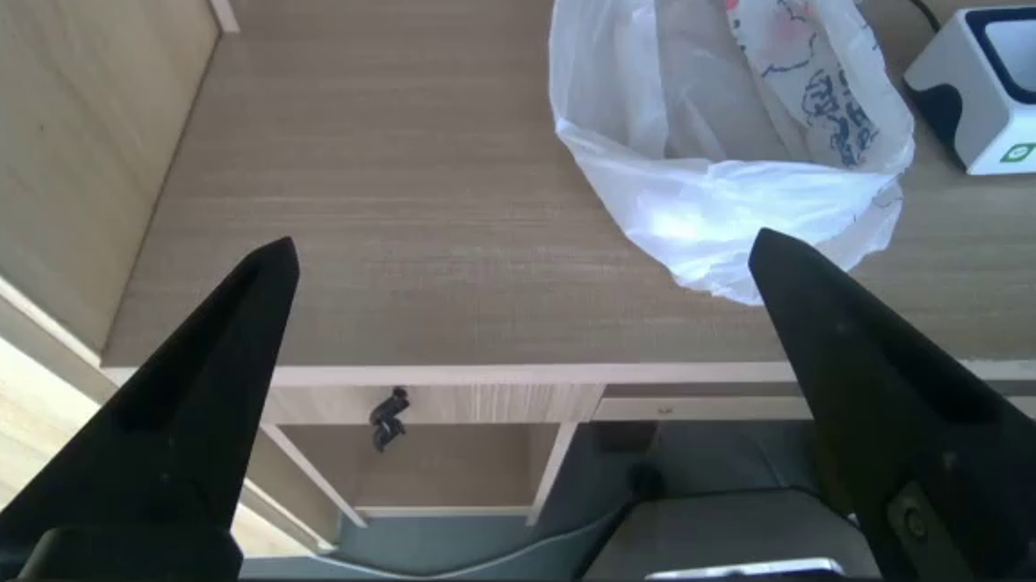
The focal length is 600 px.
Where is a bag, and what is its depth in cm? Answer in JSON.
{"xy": [705, 80], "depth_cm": 48.3}
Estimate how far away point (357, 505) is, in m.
0.874
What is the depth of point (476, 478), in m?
0.899
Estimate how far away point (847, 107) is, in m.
0.394
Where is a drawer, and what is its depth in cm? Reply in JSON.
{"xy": [499, 402], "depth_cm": 43.9}
